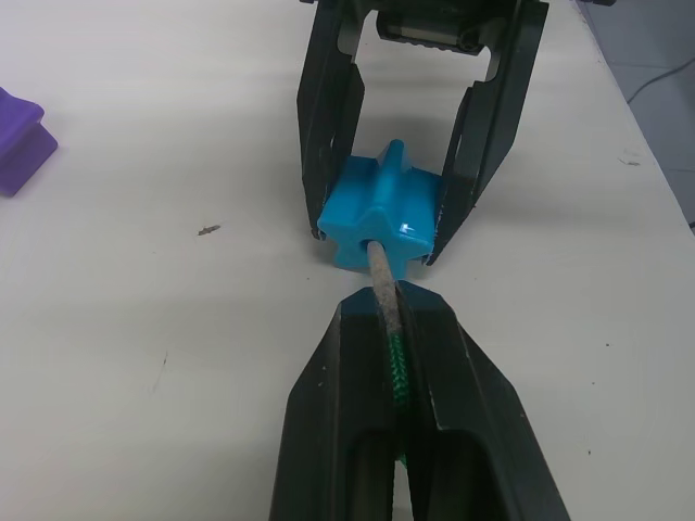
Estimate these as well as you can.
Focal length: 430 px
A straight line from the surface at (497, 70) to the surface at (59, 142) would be 20 cm long.
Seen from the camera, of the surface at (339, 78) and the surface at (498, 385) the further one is the surface at (339, 78).
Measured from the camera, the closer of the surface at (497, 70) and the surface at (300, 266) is the surface at (497, 70).
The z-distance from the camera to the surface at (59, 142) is 20 cm.
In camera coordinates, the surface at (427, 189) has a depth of 13 cm.
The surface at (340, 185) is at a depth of 13 cm.
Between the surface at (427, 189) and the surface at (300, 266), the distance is 5 cm.
